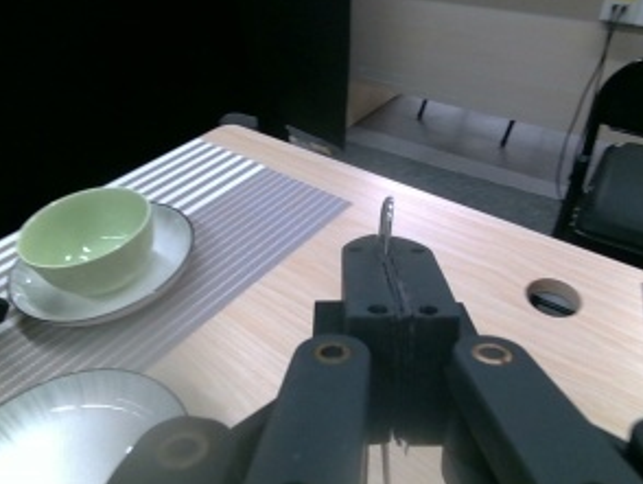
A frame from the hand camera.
Depth reading at the striped placemat seen at x=254, y=211? Measure in centimetres. Return JSON. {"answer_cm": 57.4}
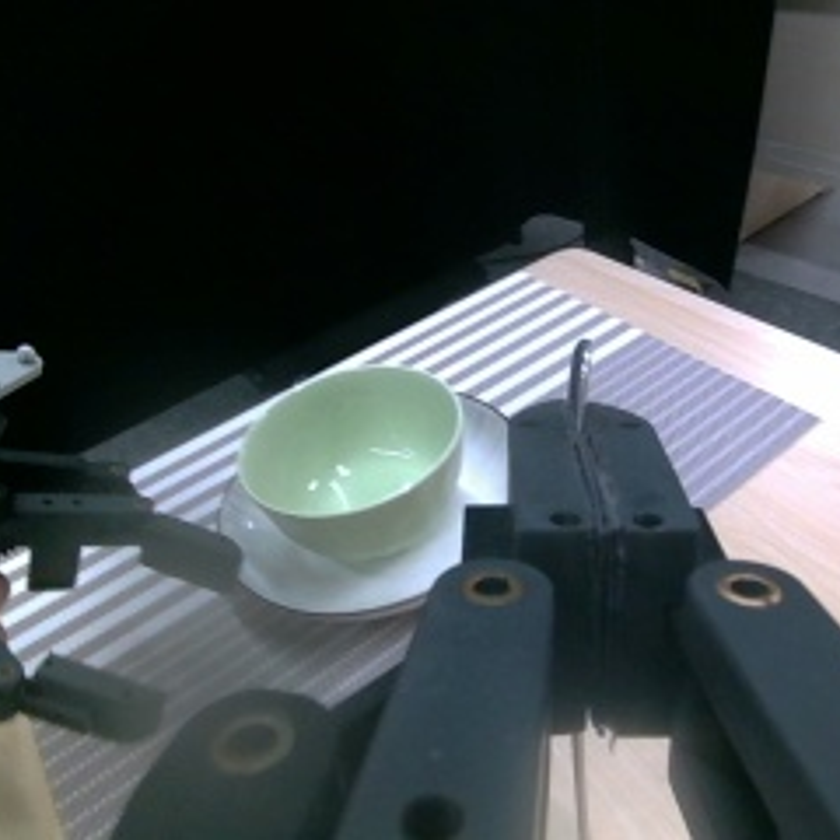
Depth reading at the bowl seen at x=351, y=446? Measure in centimetres. Return JSON. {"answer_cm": 46.4}
